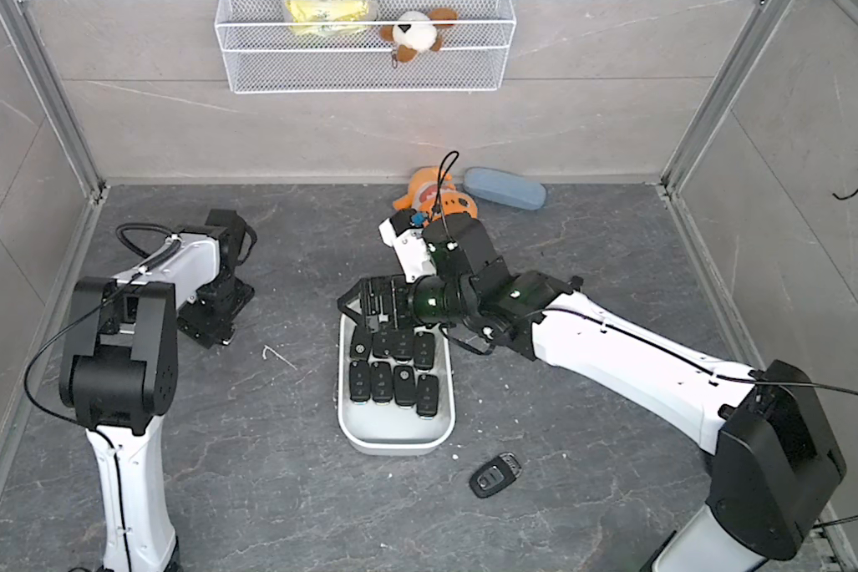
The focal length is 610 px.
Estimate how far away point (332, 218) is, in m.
1.180
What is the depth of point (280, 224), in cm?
117.3
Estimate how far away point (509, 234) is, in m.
1.152
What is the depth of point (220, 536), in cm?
81.6
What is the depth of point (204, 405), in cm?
93.7
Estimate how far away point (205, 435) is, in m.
0.905
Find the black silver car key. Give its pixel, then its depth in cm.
(489, 478), 84.6 cm
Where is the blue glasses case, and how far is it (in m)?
(505, 188), 1.179 m
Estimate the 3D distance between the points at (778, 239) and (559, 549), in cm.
60.5
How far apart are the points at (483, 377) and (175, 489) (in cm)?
48.5
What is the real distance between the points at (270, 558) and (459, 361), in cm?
40.0
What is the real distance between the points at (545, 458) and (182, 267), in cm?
58.7
